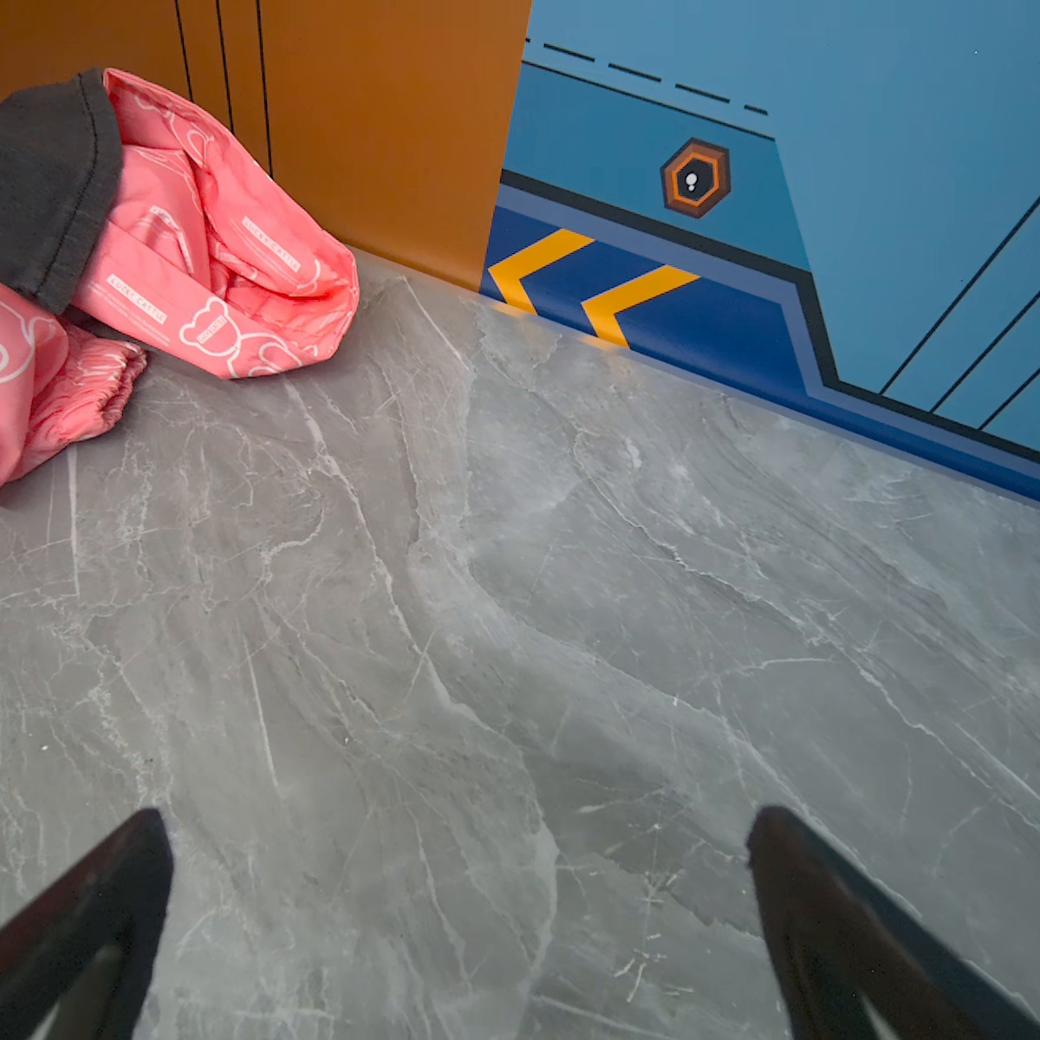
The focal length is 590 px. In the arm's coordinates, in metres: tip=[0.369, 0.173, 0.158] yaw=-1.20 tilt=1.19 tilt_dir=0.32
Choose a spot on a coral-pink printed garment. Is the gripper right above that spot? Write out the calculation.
Coral-pink printed garment: pixel (216, 272)
Where the gripper would land: (398, 952)
Offset right in the image ≈ -0.141 m
Offset up in the image ≈ 0.332 m
Image right, in the arm's axes = (cos(yaw), sin(yaw)) = (cos(-1.20), sin(-1.20)) = (0.362, -0.932)
Image up, in the arm's axes = (-sin(yaw), cos(yaw)) = (0.932, 0.362)
Move = offset right · image right + offset up · image up = -0.141 · (0.362, -0.932) + 0.332 · (0.932, 0.362) = (0.258, 0.252) m
Goal = tip + move = (0.369, 0.173) + (0.258, 0.252) = (0.627, 0.425) m
Length of the move = √(0.258² + 0.252²) = 0.361 m
Lined up (within 0.02 m)? 0.361 ≥ 0.02, so no
